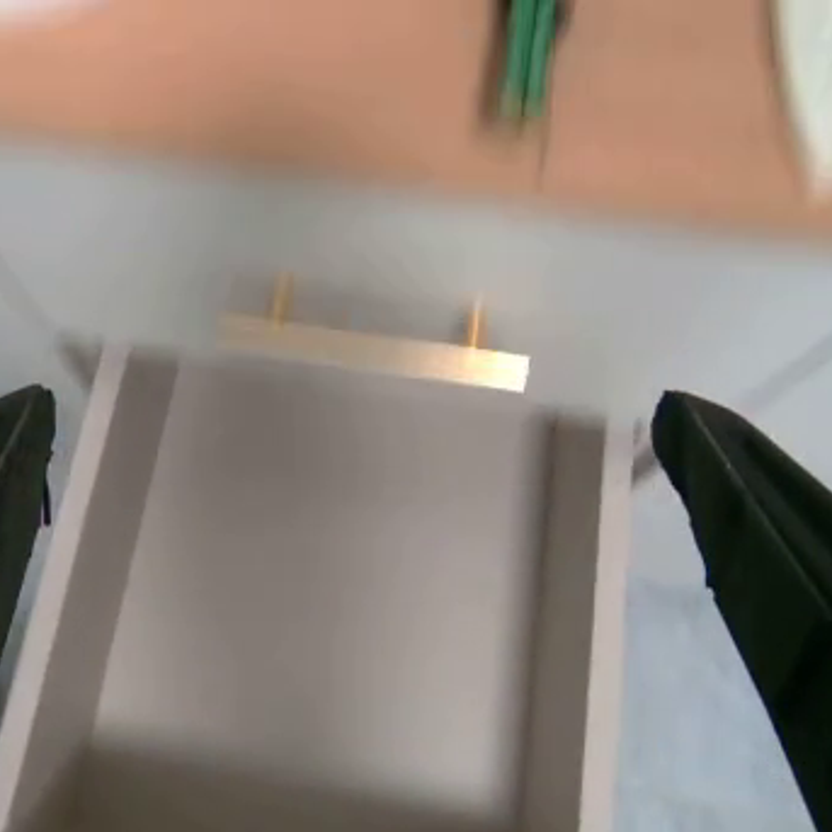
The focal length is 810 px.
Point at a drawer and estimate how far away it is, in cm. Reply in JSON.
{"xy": [316, 680], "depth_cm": 62.2}
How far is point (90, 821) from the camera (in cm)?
60.4
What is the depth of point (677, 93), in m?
0.29
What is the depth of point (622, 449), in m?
0.54
